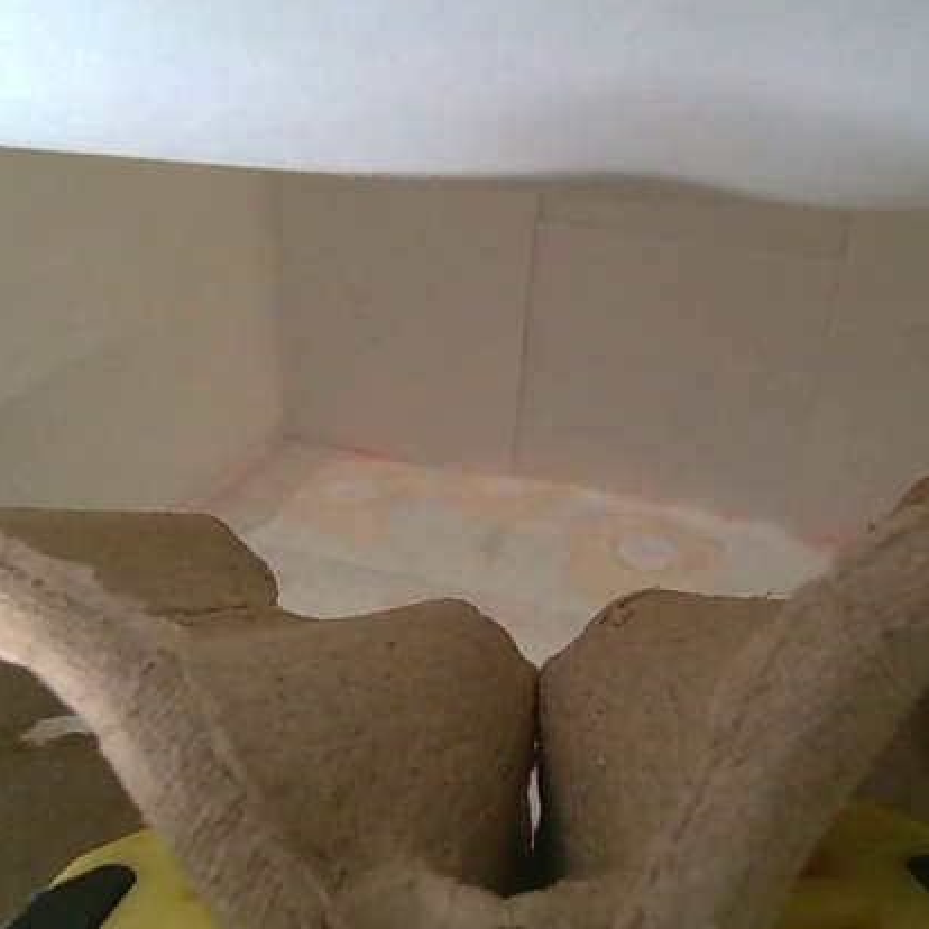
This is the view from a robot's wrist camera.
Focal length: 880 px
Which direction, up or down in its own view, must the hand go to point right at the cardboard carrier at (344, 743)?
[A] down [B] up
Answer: B
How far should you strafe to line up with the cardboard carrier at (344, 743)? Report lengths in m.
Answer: Left by 0.014m.
